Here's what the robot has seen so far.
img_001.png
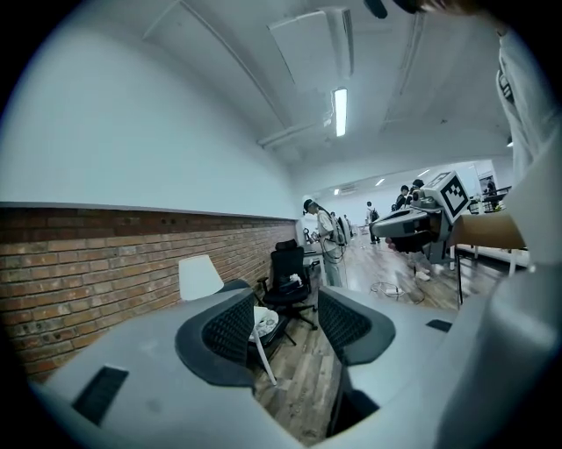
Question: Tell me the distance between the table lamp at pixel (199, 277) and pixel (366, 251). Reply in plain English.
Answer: The 3D distance between the table lamp at pixel (199, 277) and pixel (366, 251) comes to 4.49 meters.

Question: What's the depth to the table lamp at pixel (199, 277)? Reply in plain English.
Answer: Measured from the camera, the table lamp at pixel (199, 277) is 0.51 meters away.

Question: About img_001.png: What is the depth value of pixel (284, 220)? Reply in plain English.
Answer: In camera coordinates, pixel (284, 220) has a depth of 2.86 meters.

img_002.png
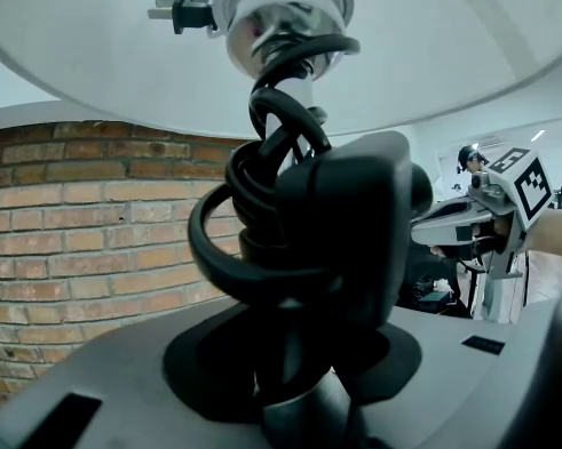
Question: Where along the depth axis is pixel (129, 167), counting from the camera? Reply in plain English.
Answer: From the viewpoint of this photo, pixel (129, 167) is 0.35 meters away.

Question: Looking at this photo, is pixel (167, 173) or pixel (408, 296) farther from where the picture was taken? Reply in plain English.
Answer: Comparing pixel (408, 296) and pixel (167, 173), the more distant object is pixel (408, 296).

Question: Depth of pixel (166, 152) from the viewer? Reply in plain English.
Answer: The range from the camera to pixel (166, 152) is 0.41 meters.

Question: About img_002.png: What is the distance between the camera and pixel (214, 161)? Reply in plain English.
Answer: Pixel (214, 161) appears at a camera distance of 0.49 meters.

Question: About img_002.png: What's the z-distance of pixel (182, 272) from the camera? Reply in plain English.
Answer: From the lens, pixel (182, 272) is about 0.43 meters away.

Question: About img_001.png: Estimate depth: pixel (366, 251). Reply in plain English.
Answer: The scene depth at pixel (366, 251) is 3.77 meters.

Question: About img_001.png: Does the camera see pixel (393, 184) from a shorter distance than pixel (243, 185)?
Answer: no

